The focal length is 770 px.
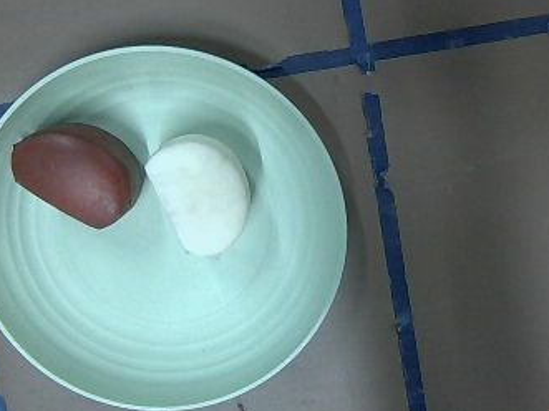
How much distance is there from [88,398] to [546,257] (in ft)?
0.925

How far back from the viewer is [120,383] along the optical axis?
44.9 cm

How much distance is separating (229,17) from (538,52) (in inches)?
6.79

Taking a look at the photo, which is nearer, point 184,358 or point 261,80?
point 261,80

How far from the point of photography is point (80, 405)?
0.473 metres

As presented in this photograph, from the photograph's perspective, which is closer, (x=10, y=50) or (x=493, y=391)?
(x=10, y=50)

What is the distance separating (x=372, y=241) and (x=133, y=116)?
15.2cm

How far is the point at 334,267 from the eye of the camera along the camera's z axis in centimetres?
42.3

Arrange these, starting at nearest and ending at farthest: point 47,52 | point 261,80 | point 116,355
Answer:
point 261,80
point 47,52
point 116,355

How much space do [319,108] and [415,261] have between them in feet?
0.346

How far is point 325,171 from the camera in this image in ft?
1.356

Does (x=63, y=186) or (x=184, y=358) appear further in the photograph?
(x=184, y=358)

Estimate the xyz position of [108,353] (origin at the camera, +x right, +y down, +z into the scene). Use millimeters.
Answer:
(-94, 84, 454)

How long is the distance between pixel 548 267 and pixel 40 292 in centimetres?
29.2

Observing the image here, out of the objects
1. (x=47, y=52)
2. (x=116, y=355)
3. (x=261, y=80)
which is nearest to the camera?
(x=261, y=80)

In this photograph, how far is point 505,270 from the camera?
0.445 meters

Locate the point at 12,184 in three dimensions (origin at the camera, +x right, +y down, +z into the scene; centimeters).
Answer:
(-14.2, -1.2, 43.3)

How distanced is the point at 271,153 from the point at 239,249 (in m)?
0.059

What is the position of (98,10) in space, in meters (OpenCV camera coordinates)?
(-0.095, -0.106, 0.421)

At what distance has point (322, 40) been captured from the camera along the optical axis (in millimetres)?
420

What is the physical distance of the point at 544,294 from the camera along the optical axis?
1.468ft

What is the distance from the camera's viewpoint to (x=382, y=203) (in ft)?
1.442

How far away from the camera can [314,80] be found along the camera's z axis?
425 mm
